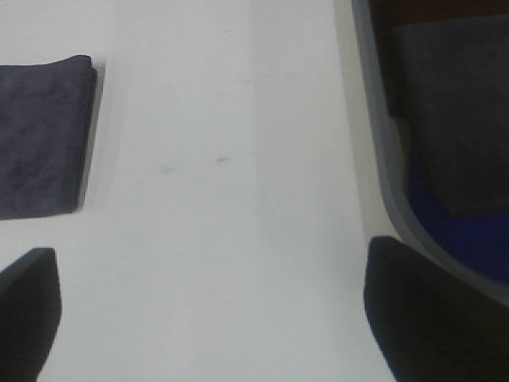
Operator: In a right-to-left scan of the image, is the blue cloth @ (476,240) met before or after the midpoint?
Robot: Before
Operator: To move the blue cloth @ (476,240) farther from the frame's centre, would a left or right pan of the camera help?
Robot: Left
